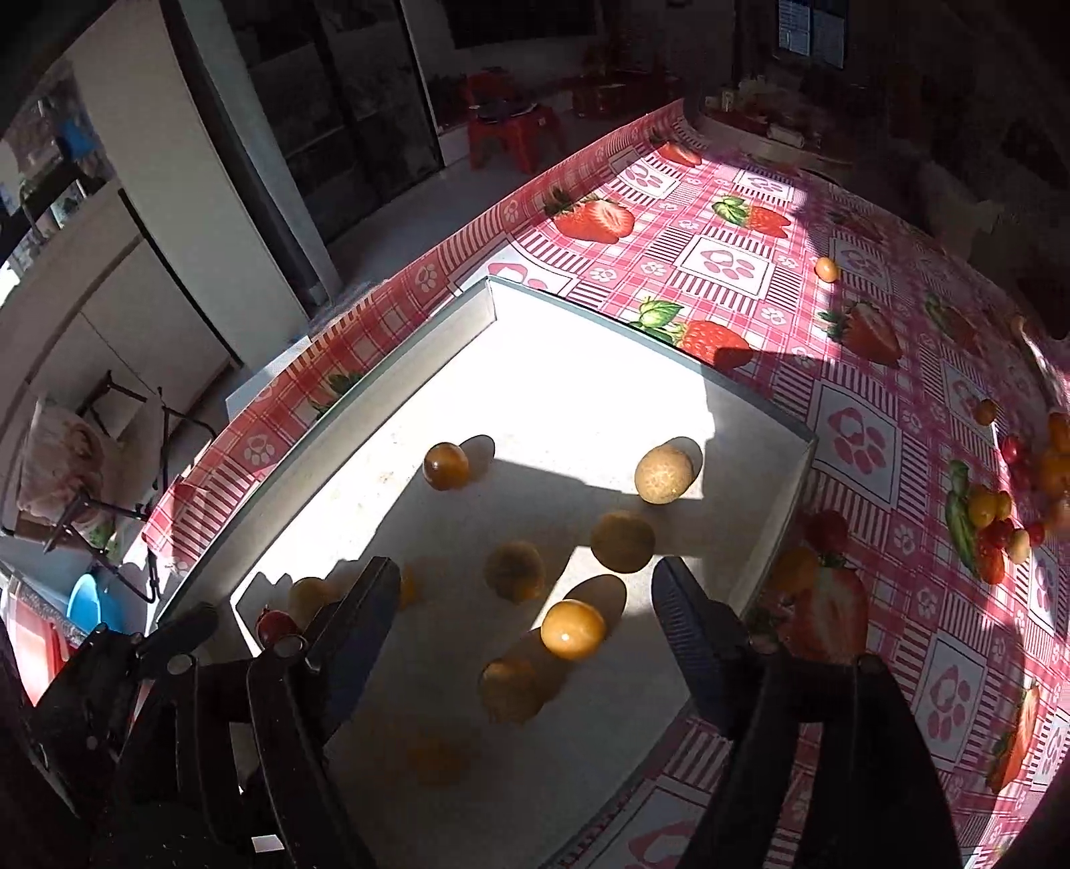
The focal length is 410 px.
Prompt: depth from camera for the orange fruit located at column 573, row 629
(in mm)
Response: 144 millimeters.

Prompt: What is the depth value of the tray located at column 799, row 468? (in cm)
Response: Its depth is about 16.0 centimeters.

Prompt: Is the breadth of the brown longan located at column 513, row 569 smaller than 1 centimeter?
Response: No.

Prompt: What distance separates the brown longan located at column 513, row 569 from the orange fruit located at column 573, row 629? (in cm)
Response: That's roughly 3.3 centimeters.

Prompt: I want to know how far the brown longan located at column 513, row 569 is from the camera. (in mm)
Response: I'd estimate 158 millimeters.

